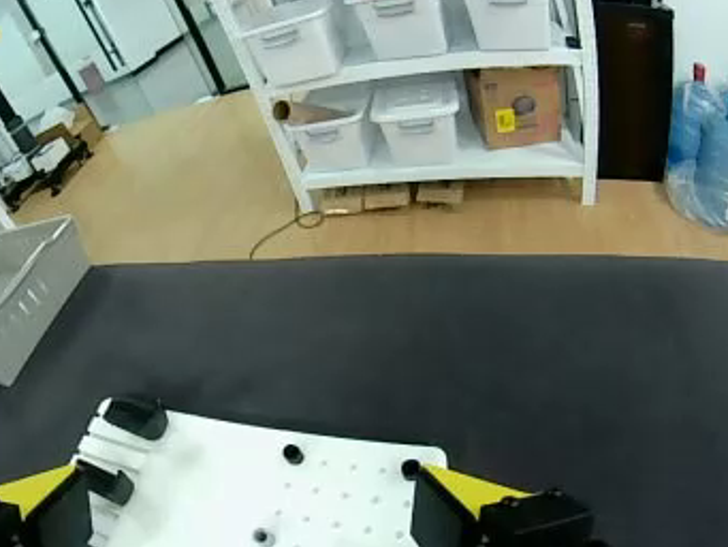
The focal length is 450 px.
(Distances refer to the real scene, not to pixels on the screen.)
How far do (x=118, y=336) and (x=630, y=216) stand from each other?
1.66 meters

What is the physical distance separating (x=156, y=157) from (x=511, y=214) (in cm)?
239.3

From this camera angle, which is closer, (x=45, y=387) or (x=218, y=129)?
(x=45, y=387)

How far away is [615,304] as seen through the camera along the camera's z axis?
323 millimetres

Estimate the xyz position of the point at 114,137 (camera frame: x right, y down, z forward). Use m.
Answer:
(-2.215, -1.312, 3.567)

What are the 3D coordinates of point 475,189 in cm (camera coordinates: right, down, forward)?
(45.0, -33.6, 175.4)

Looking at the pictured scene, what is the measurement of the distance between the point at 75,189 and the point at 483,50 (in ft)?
10.06

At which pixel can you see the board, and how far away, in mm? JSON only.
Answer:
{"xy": [274, 545], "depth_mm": 237}

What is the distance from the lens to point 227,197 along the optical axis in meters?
2.15

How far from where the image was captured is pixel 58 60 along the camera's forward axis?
3.33 m

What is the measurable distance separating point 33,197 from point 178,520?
412.2 cm

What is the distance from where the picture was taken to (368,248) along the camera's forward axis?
1.64 m

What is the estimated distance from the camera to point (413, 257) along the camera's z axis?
0.40m

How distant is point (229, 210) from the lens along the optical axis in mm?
2055

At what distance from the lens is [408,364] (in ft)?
1.07

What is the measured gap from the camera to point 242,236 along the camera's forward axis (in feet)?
6.15

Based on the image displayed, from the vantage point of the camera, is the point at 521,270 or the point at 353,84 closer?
the point at 521,270

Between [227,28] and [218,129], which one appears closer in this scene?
[227,28]
